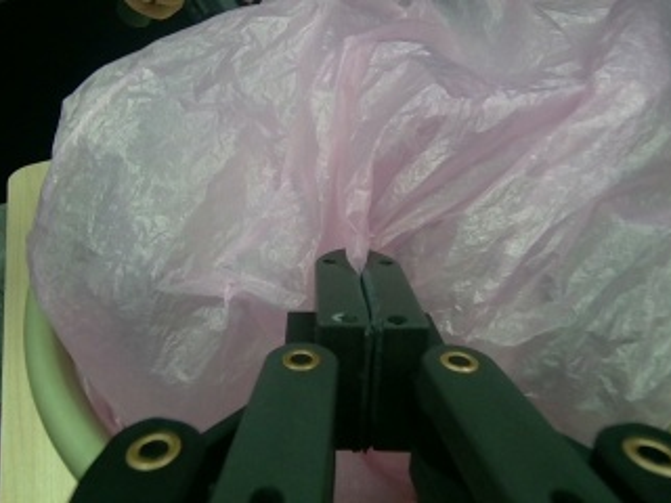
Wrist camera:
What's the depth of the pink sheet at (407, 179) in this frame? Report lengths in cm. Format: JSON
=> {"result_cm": 13.7}
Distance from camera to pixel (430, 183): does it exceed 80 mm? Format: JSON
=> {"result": true}
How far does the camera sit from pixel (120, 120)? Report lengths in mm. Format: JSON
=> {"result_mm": 149}
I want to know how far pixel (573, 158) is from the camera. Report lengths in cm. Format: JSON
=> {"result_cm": 13.7}
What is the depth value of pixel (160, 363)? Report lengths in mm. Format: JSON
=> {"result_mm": 127}
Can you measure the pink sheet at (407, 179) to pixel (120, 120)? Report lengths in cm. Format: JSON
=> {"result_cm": 9.7}
